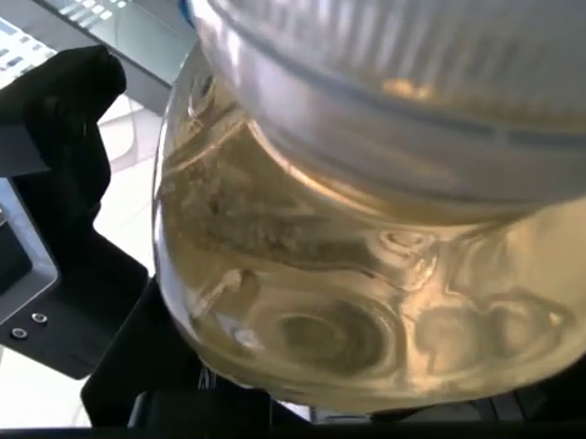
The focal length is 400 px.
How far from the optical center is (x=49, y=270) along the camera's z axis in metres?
0.17

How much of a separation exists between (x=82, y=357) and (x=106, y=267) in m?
0.06

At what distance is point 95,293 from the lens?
0.20 meters

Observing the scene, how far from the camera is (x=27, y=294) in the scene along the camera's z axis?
0.598 ft

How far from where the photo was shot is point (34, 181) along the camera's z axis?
0.504ft

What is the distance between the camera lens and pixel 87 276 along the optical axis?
7.49 inches

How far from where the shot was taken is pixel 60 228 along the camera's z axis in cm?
16.9

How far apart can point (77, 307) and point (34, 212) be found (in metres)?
0.06

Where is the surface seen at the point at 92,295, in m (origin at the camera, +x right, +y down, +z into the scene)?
(-0.097, 0.037, 0.194)

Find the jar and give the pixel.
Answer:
(393, 293)

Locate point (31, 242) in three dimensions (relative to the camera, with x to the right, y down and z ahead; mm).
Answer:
(-108, 9, 165)

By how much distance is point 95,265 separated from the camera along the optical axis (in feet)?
0.64

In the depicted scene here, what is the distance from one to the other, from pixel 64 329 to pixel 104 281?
34mm

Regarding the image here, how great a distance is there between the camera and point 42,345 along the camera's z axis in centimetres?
20.7
